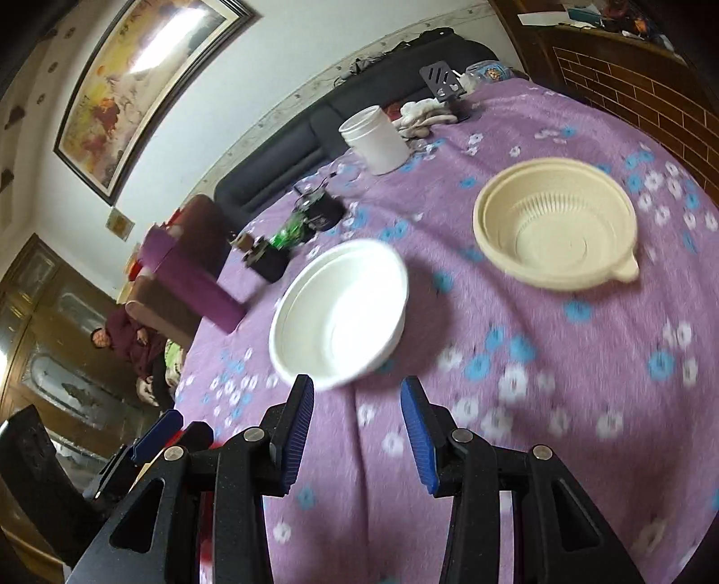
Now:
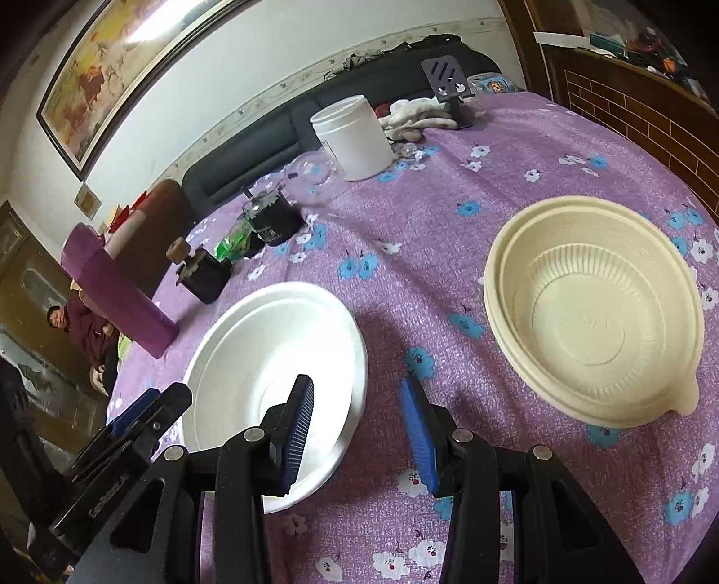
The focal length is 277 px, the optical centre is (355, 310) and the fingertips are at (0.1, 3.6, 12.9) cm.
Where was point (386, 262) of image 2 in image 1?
[413, 225]
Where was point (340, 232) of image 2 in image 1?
[377, 212]
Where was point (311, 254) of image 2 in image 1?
[356, 231]
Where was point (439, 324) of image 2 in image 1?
[452, 254]
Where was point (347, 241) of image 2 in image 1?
[383, 217]
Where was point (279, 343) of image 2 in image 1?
[344, 287]
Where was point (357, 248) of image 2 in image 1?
[392, 220]
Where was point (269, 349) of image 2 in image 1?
[337, 294]
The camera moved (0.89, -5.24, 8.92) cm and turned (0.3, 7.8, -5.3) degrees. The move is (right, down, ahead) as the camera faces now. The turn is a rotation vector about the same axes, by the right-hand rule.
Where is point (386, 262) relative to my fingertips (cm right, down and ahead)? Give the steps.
Match in image 1: (413, 225)
Lens distortion: too large to triangulate
Depth by eye: about 21.0 cm
Right of the camera = (x - centre x) * depth / focal length = (386 - 355) * 21.0 / 277 = 2.4 cm
Down from the camera = (y - centre y) * depth / focal length = (262 - 310) * 21.0 / 277 = -3.6 cm
From the fingertips = (right, down, depth) - fingertips = (2.4, -3.6, 21.0) - (0.1, 3.6, 12.9) = (2.3, -7.2, 8.1) cm
Is that point where the fingertips would close? no
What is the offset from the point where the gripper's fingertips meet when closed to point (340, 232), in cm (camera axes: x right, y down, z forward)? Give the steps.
Match in image 1: (377, 212)
Lens distortion: too large to triangulate
Depth by eye: about 26.1 cm
Right of the camera: about -1.4 cm
Down from the camera: about -7.5 cm
From the fingertips = (right, down, depth) - fingertips = (-1.4, -7.5, 26.1) - (0.1, 3.6, 12.9) = (-1.5, -11.1, 13.2) cm
Is that point where the fingertips would close? no
